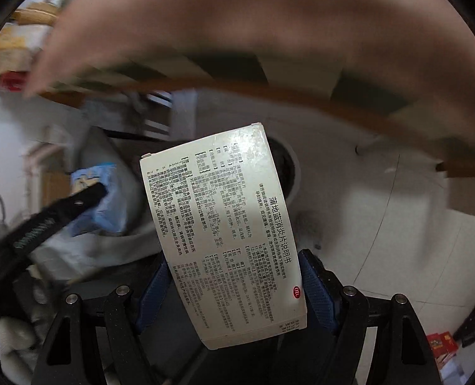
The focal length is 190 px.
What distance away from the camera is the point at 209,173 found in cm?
10.3

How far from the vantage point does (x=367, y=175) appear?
670 millimetres

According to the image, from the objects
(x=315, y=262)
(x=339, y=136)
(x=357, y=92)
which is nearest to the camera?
(x=315, y=262)

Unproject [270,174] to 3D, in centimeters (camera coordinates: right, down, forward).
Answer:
(1.8, -1.0, 10.4)

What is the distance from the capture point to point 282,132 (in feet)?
2.501

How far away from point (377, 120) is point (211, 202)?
0.225 meters

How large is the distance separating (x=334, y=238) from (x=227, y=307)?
76.8 cm

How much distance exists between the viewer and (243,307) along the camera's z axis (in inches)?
4.04

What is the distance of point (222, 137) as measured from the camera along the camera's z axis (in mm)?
103

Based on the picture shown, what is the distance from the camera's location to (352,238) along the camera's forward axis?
70.9 centimetres

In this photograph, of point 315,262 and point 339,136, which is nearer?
point 315,262

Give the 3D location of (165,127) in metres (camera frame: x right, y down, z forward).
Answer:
(-0.350, -0.320, 0.866)

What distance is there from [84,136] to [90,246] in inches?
15.59

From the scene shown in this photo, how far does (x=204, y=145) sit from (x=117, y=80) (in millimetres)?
306

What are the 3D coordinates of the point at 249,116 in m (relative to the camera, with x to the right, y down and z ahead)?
(0.052, -0.330, 0.794)

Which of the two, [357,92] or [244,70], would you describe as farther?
[244,70]

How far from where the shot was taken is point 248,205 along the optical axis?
0.339 feet

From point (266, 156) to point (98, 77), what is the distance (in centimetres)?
32.6

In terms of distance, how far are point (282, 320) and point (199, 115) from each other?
0.907 m

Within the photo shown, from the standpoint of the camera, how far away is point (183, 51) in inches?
5.81

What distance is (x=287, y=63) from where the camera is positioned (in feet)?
0.456

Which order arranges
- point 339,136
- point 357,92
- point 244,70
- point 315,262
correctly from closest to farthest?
point 315,262
point 357,92
point 244,70
point 339,136

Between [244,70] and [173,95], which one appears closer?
[244,70]
